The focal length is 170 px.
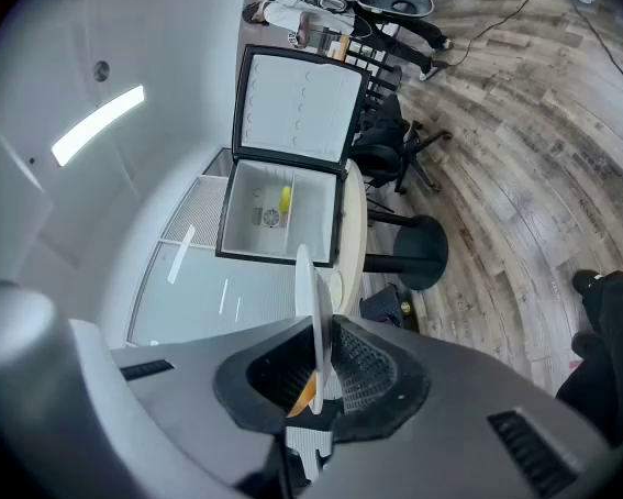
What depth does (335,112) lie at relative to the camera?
468 millimetres

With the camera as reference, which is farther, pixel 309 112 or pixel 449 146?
pixel 449 146

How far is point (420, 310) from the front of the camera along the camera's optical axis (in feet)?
3.257

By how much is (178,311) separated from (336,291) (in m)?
1.512

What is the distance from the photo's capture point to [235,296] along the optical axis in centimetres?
143.9

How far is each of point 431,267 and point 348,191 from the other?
70.7 centimetres

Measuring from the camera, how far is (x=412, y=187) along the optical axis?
1135 millimetres

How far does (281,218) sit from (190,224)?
160.6 cm

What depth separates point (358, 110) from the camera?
0.452 metres

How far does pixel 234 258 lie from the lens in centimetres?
60.0

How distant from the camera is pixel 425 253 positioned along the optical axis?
38.56 inches

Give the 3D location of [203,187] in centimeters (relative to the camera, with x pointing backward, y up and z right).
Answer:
(-206.9, 85.8, -154.9)

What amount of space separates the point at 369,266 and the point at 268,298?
1021 millimetres

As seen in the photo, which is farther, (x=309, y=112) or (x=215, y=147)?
(x=215, y=147)

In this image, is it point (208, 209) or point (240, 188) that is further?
point (208, 209)

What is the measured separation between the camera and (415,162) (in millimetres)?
938

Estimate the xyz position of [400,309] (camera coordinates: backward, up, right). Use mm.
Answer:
(-1046, -431, 618)

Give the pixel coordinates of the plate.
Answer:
(314,312)
